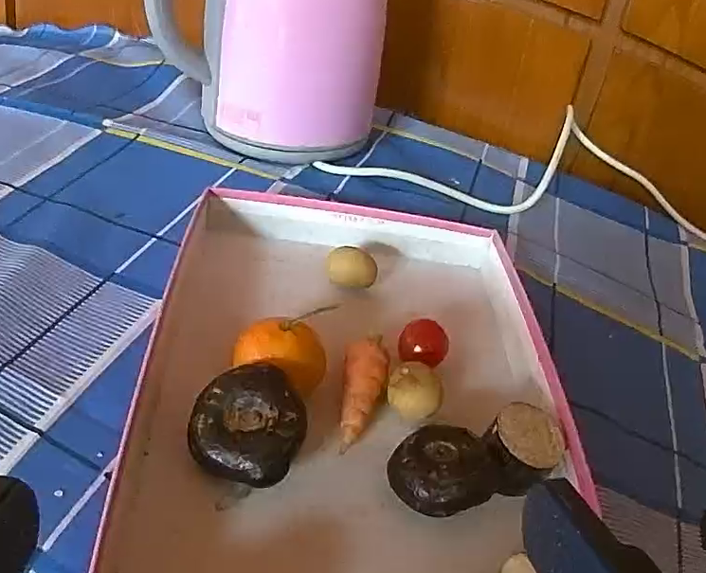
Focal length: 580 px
What's the 3D distance the carrot at (362, 388) to the pale round fruit at (414, 390)? -> 2 cm
What's the camera depth reading for the pale round fruit at (414, 390)? -> 25 cm
I need to know which of the cut brown stub at (526, 442) and the red tomato at (424, 341) is farther from the camera. -> The red tomato
distance camera the pink kettle at (298, 0) -> 37 cm
What's the z-distance of the carrot at (362, 388) from the camera? -> 26 cm
does the tray at (133, 436) sit further than 14 cm away from the lens
Return a boolean. -> True
So how far away from us is pixel (580, 551) in this picture? -> 9 cm
